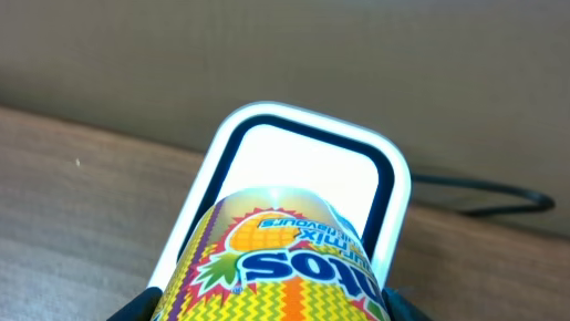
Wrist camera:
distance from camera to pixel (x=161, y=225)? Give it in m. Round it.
0.23 metres
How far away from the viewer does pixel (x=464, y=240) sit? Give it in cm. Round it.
23 centimetres
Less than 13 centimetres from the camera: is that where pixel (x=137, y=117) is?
No
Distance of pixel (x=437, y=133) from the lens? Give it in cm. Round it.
21 centimetres
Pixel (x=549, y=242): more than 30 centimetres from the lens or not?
No
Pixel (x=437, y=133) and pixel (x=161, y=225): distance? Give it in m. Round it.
0.18 metres
